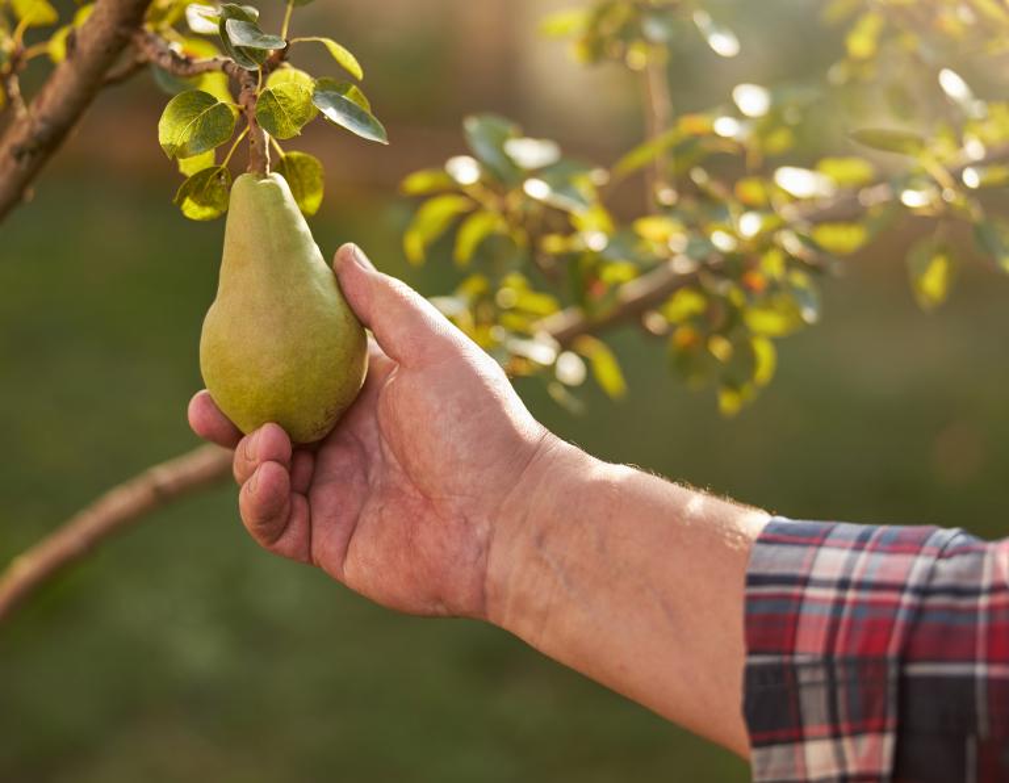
From where this photo was taken, how far away is the green pear at (279,321)? Roughly is fine.
Answer: 26 inches
How long is the green pear at (279,321), as best you can tell? Roughly is fine.
Answer: 4 inches
Tell me how wide the green pear at (279,321) is. Roughly is fine.
Answer: 2 inches
